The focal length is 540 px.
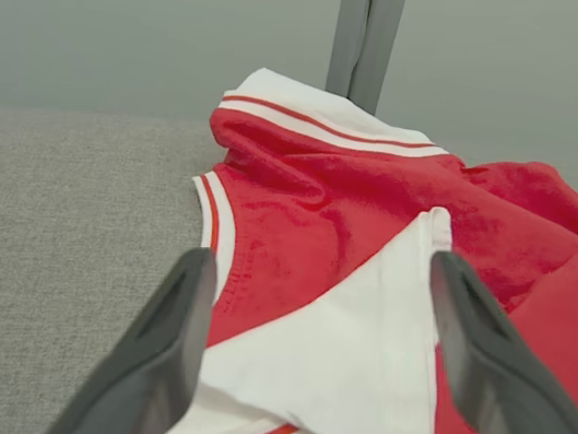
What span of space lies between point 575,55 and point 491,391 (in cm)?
77.3

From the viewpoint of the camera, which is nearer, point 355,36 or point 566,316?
point 566,316

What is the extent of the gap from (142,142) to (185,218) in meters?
0.098

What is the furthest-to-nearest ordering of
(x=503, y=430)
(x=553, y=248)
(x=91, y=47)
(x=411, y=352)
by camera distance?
(x=91, y=47), (x=553, y=248), (x=411, y=352), (x=503, y=430)

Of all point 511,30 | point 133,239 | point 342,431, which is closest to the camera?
point 342,431

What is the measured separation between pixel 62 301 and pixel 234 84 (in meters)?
0.491

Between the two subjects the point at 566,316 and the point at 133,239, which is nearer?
the point at 566,316

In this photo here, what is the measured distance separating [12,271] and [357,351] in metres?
0.152

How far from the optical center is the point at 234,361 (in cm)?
16.5

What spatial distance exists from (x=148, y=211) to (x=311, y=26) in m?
0.440

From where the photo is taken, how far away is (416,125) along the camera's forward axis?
74.1 centimetres

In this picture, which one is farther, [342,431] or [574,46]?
[574,46]

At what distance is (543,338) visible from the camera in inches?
7.60

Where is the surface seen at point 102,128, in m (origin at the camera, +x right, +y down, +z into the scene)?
(-0.126, -0.060, 0.363)

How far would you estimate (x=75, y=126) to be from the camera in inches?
14.25

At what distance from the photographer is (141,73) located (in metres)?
0.644

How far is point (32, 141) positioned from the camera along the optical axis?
33.1 centimetres

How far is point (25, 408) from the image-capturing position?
0.179 meters

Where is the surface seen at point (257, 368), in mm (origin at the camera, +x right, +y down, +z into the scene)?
(-10, 48, 166)

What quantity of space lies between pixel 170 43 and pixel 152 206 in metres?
0.403

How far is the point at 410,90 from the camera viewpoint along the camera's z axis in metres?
0.708

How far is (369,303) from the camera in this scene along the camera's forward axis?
0.689ft

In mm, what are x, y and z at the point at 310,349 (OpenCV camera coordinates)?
(8, 46, 182)
